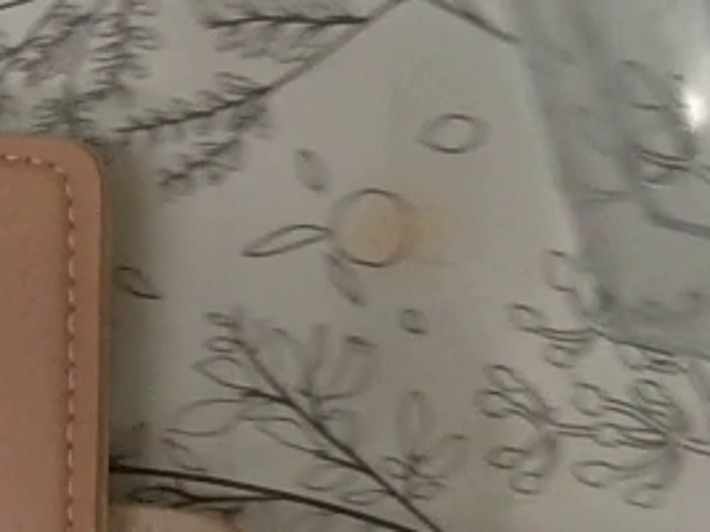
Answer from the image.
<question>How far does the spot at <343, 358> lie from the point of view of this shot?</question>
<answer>Roughly 4.8 in.</answer>
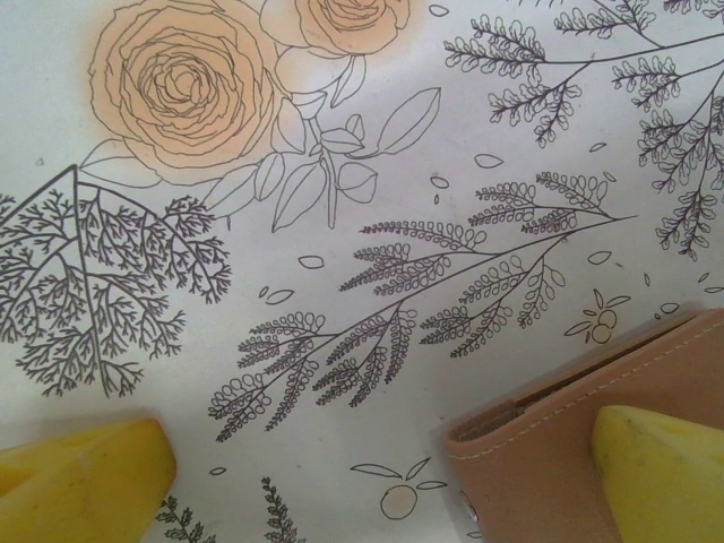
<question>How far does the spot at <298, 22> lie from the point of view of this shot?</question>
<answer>Roughly 3.8 in.</answer>
